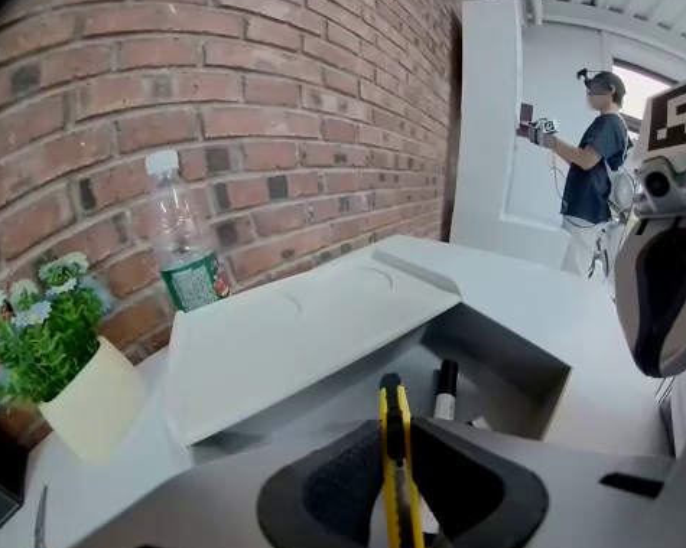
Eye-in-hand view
How far apart, point to point, are pixel (478, 404) and pixel (503, 384) (cm)? Leave out the unit.
3.6
How far apart, point to point, are pixel (449, 379) and pixel (380, 286) (cm)? Leave out the unit.
11.1
How far apart, point to point, are pixel (379, 254) and pixel (210, 176) (cm)? Leave out the unit.
28.3
